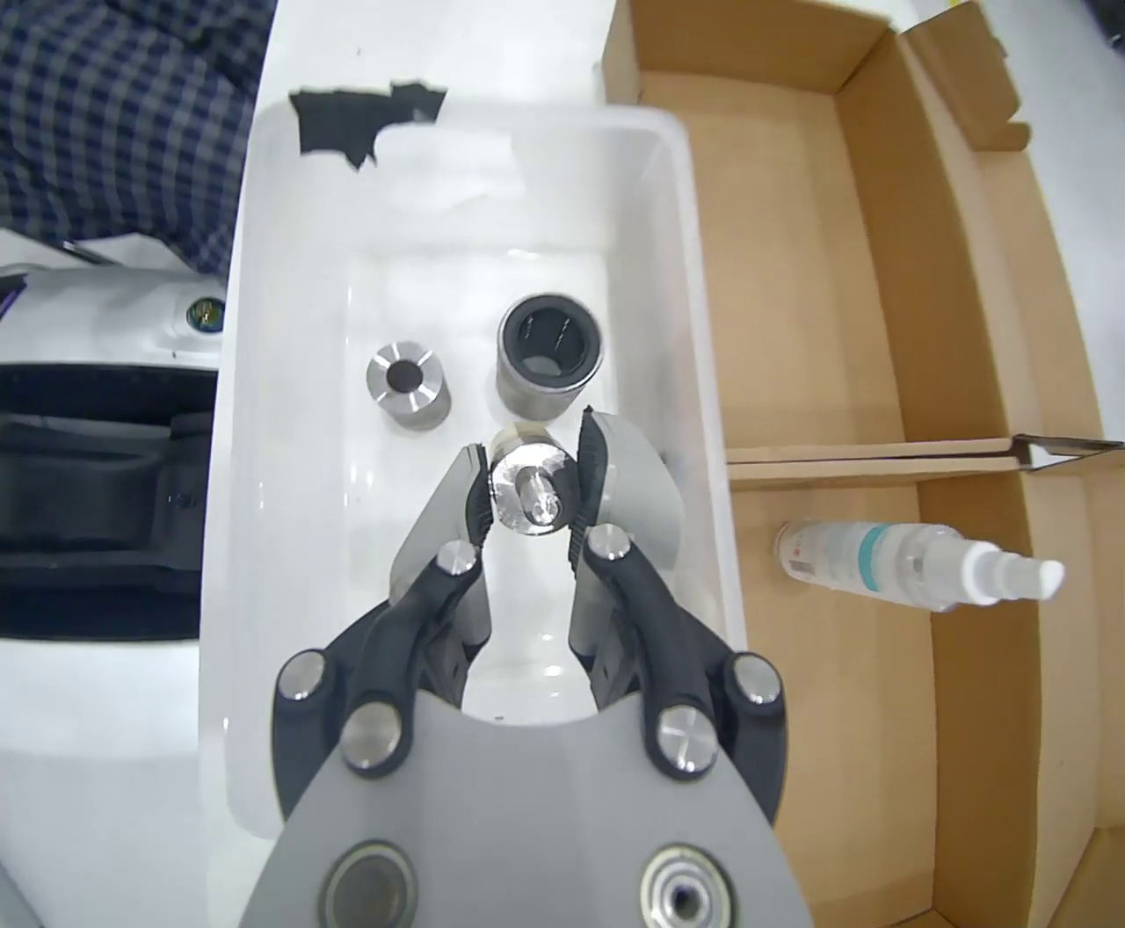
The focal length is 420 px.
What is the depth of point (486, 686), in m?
0.238
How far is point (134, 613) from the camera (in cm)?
46.8
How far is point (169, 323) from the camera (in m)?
0.451
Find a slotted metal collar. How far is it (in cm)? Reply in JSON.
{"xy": [406, 381], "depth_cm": 21.0}
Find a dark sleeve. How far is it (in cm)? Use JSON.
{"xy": [551, 355], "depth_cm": 23.3}
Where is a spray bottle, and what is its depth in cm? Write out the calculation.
Position in the image: (888, 562)
Opposite edges: (909, 606), (927, 523)
Apparent span = √((927 − 909)² + (606 − 523)²) = 85 px
Physical span ≈ 3.9 cm
Distance = focal length × physical span / apparent span = 420 × 3.9 / 85 = 19.3 cm
